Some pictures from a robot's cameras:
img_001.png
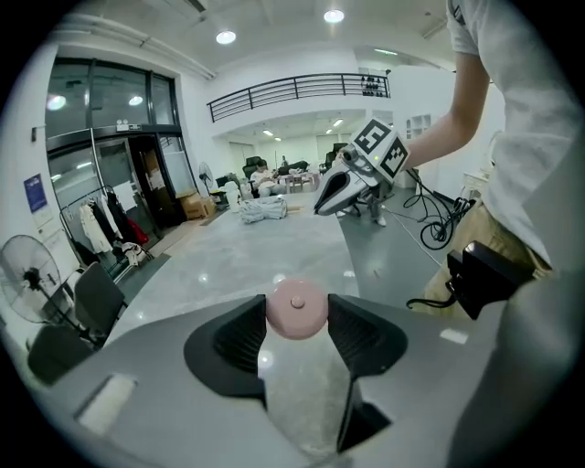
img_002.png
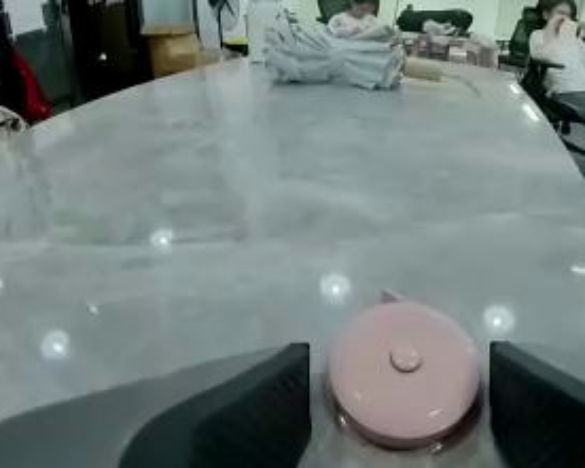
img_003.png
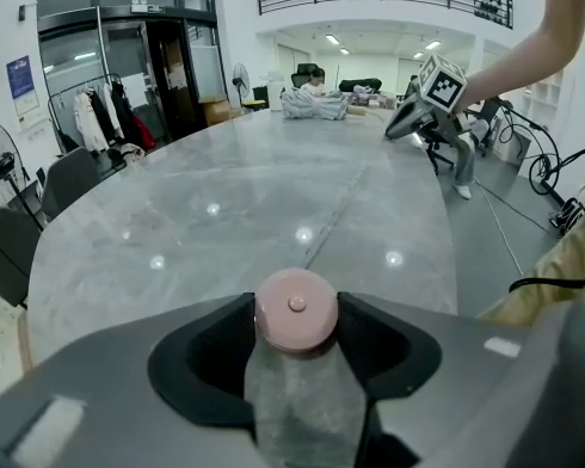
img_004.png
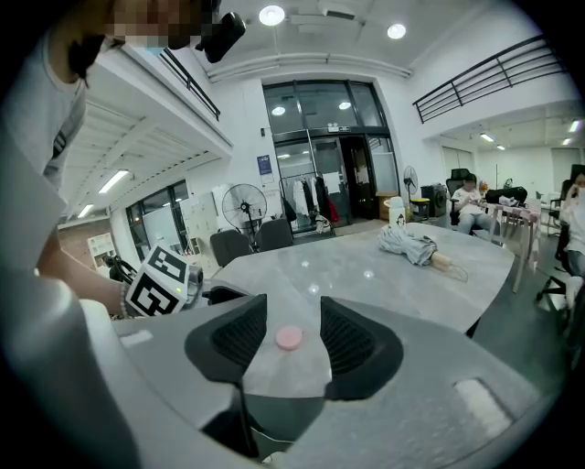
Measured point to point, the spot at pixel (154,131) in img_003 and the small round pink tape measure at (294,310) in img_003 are 3.72 metres apart.
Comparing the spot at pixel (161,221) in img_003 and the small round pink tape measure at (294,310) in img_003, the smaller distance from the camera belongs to the small round pink tape measure at (294,310) in img_003.
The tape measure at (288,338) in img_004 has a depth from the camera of 0.23 metres.
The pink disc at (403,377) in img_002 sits 0.10 metres from the camera.
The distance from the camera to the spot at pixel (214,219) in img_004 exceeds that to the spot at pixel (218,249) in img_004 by 1.41 metres.
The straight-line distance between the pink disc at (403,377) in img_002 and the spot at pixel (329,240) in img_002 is 0.09 metres.
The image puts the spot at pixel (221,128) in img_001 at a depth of 3.69 metres.
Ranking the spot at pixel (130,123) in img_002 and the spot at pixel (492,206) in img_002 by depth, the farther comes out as the spot at pixel (130,123) in img_002.
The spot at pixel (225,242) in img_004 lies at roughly 1.38 metres from the camera.
